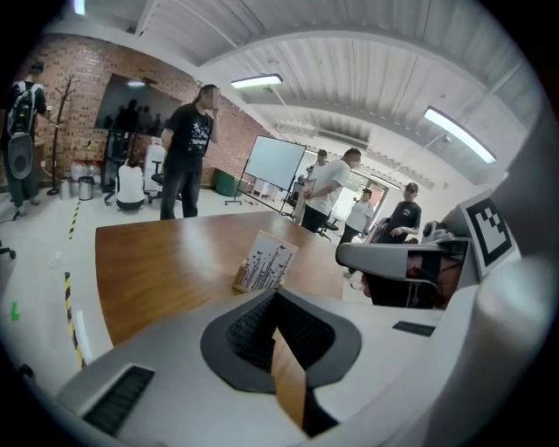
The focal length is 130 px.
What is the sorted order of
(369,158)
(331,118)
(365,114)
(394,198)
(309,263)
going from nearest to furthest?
1. (309,263)
2. (365,114)
3. (331,118)
4. (369,158)
5. (394,198)

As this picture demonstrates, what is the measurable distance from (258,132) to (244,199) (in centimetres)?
232.1

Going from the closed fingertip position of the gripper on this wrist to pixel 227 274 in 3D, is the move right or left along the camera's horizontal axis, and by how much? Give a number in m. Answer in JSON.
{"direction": "left", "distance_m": 0.130}

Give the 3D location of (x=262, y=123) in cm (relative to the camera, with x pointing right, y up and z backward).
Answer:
(-48.1, 317.5, -375.4)

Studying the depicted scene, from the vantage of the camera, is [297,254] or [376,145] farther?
[376,145]

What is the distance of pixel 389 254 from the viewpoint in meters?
0.096

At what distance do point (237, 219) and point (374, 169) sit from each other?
567.1 centimetres

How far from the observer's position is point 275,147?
237.0 centimetres

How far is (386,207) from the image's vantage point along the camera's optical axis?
167.65 inches

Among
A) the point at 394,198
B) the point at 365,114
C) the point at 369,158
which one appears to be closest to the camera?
the point at 365,114

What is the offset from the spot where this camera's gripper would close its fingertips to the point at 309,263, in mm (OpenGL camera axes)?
(123, -122, -400)

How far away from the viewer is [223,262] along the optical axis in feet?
1.086

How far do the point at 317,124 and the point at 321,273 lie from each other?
4189 mm

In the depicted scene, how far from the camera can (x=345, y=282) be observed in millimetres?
1834

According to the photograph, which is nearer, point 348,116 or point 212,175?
point 348,116

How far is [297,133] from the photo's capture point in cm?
386.9

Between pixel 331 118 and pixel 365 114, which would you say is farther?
pixel 331 118

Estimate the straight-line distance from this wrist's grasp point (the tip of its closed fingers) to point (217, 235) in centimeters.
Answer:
39.1

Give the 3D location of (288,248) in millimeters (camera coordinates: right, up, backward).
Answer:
(24, -61, -276)

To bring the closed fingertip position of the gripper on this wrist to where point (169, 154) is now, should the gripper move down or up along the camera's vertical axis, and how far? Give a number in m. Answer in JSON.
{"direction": "up", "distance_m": 0.613}

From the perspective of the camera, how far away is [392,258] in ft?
0.308

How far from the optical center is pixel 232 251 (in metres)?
0.392

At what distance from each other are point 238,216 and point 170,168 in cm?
84.5

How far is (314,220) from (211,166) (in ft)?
9.850

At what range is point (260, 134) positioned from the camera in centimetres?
396.0

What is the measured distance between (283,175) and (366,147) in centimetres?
234.7

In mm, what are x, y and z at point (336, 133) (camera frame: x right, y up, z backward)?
(1559, 2280, -2916)
